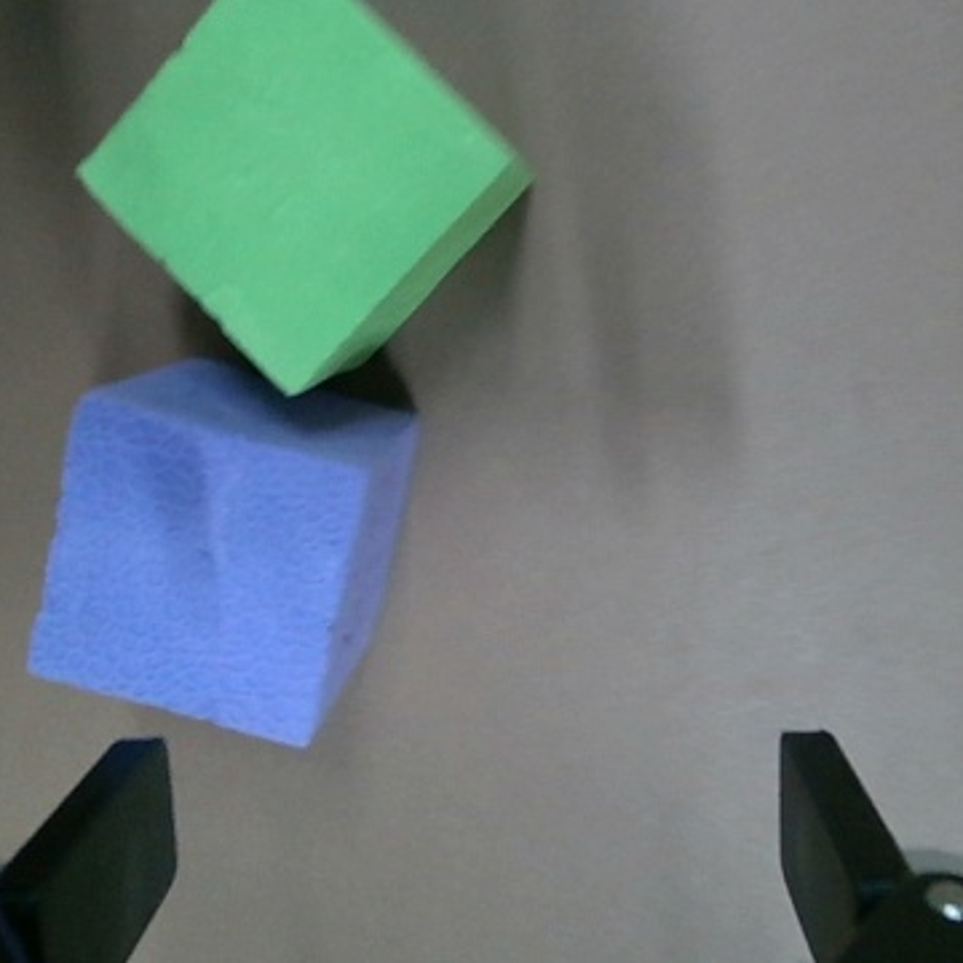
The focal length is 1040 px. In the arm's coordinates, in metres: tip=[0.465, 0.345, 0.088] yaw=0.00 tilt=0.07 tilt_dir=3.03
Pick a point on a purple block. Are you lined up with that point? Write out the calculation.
Purple block: pixel (234, 560)
Where the gripper would land: (524, 577)
Offset right in the picture ≈ -0.050 m
Offset up in the picture ≈ 0.021 m
Picture right, in the arm's axes = (cos(yaw), sin(yaw)) = (cos(0.00), sin(0.00)) = (1.000, 0.000)
Picture up, in the arm's axes = (-sin(yaw), cos(yaw)) = (0.000, 1.000)
Move = offset right × picture right + offset up × picture up = -0.050 × (1.000, 0.000) + 0.021 × (0.000, 1.000) = (-0.050, 0.021) m
New position = tip + move = (0.465, 0.345) + (-0.050, 0.021) = (0.415, 0.366) m
Length of the move = √((-0.050)² + 0.021²) = 0.054 m
Lined up (within 0.02 m)? 0.054 ≥ 0.02, so no
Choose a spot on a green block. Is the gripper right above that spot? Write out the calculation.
Green block: pixel (306, 183)
Where the gripper would land: (524, 577)
Offset right in the picture ≈ -0.033 m
Offset up in the picture ≈ 0.091 m
Picture right, in the arm's axes = (cos(yaw), sin(yaw)) = (cos(0.00), sin(0.00)) = (1.000, 0.000)
Picture up, in the arm's axes = (-sin(yaw), cos(yaw)) = (0.000, 1.000)
Move = offset right × picture right + offset up × picture up = -0.033 × (1.000, 0.000) + 0.091 × (0.000, 1.000) = (-0.033, 0.091) m
New position = tip + move = (0.465, 0.345) + (-0.033, 0.091) = (0.432, 0.436) m
Length of the move = √((-0.033)² + 0.091²) = 0.097 m
Lined up (within 0.02 m)? 0.097 ≥ 0.02, so no
